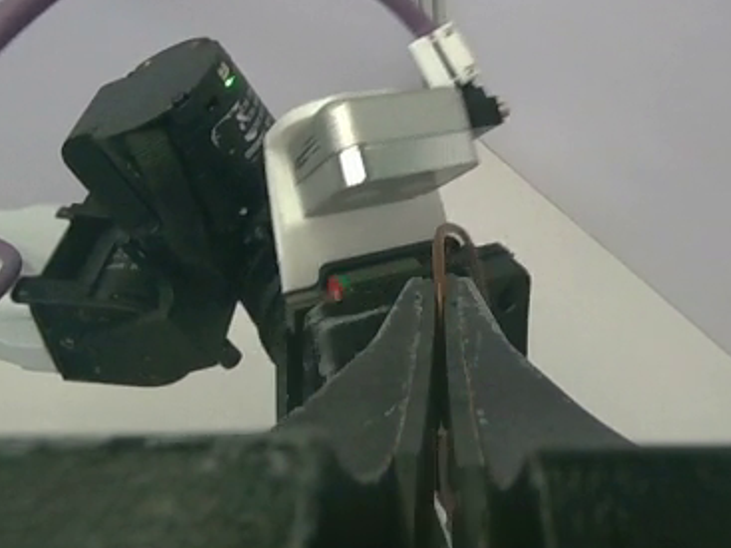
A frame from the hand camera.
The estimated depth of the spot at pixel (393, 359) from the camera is 0.10 m.
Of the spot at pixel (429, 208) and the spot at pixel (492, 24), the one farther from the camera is the spot at pixel (492, 24).
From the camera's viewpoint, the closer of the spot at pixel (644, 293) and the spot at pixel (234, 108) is the spot at pixel (234, 108).
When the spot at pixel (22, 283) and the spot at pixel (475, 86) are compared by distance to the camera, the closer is the spot at pixel (475, 86).
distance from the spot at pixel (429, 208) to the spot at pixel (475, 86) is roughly 0.04 m
